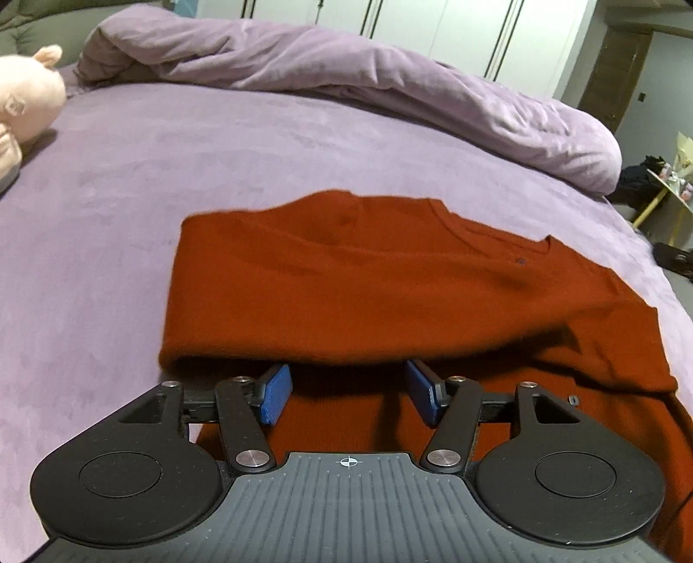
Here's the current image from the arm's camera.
the rumpled purple duvet located at (348,79) / the rust-red knitted cardigan located at (368,282) distance:
24.2 inches
the surface at (297,140) / the bed located at (108,195) distance:
10.6 inches
the surface at (293,288) / the surface at (291,273) distance:
0.6 inches
the surface at (207,104) / the surface at (540,156) distance:
29.4 inches
